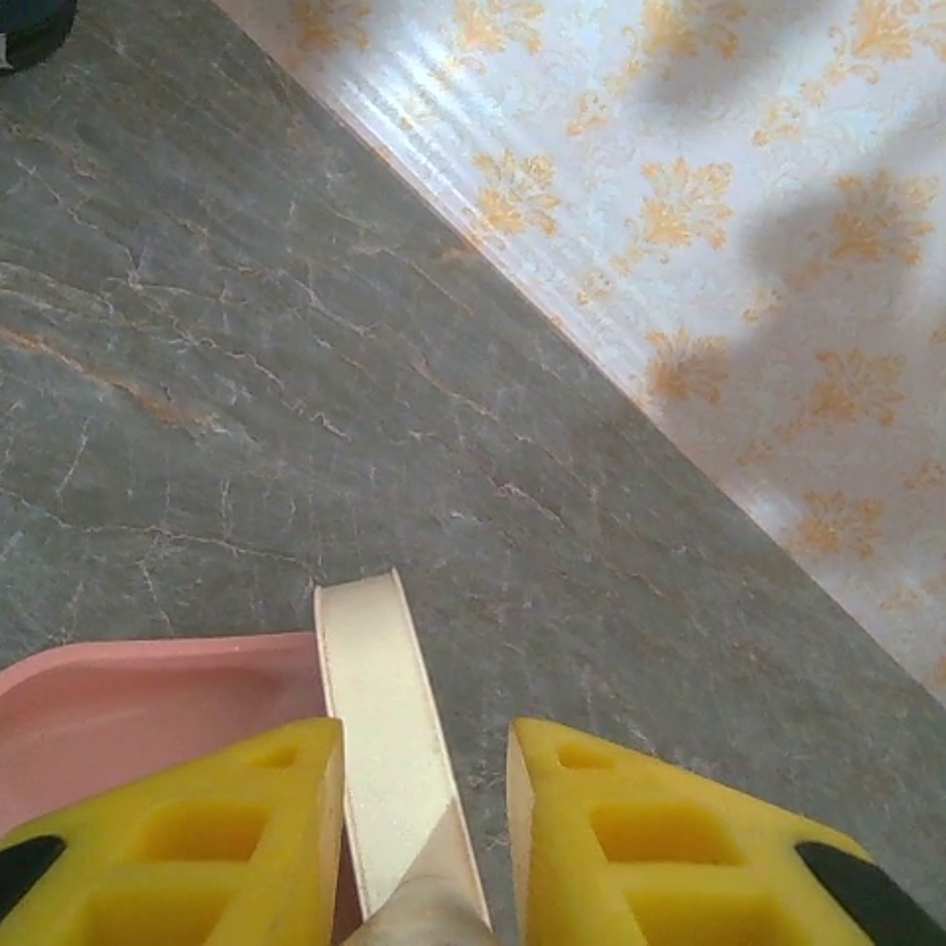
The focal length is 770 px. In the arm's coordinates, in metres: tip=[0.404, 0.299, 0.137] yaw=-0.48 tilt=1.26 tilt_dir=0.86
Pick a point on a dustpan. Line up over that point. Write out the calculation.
Dustpan: at (87, 732)
Spot straight below the gripper: (111, 927)
Offset right in the picture: about -0.017 m
Offset up in the picture: about 0.039 m
Picture right, in the arm's axes = (cos(yaw), sin(yaw)) = (cos(-0.48), sin(-0.48)) = (0.887, -0.462)
Picture up, in the arm's axes = (-sin(yaw), cos(yaw)) = (0.462, 0.887)
Move = offset right * picture right + offset up * picture up = -0.017 * (0.887, -0.462) + 0.039 * (0.462, 0.887) = (0.003, 0.042) m
Target = tip + move = (0.404, 0.299) + (0.003, 0.042) = (0.407, 0.341) m
Distance to move = sqrt(0.003^2 + 0.042^2) = 0.042 m
Lined up before the move (within 0.02 m)? 0.042 >= 0.02, so no
